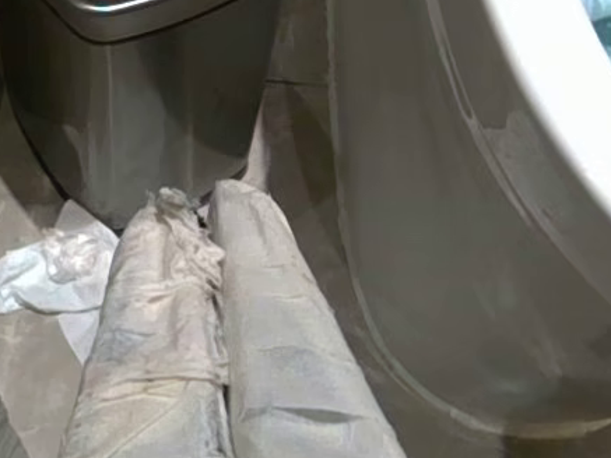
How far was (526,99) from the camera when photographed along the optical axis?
423 mm

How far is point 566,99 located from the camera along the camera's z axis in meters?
0.420

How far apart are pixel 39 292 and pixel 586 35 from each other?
20.50 inches

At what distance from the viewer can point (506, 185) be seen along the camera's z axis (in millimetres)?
462

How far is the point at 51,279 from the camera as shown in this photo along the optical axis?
795mm

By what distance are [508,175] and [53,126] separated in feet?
1.305

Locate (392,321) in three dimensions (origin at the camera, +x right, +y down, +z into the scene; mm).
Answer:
(72, 82, 829)

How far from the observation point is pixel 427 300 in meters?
0.765

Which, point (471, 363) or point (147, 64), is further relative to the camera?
point (471, 363)

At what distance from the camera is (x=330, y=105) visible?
95.7 cm

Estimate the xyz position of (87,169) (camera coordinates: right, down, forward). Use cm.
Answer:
(-18.1, -5.0, 74.6)

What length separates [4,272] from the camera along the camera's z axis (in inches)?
31.18

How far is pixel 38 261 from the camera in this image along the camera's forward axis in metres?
0.799

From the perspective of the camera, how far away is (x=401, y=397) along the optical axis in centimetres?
82.5

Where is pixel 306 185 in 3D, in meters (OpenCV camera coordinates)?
(-0.002, -0.042, 0.908)

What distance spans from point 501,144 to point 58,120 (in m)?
0.382

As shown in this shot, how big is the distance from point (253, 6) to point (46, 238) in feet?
0.984

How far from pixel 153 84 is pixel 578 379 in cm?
35.4

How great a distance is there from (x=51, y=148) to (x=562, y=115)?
0.462 meters
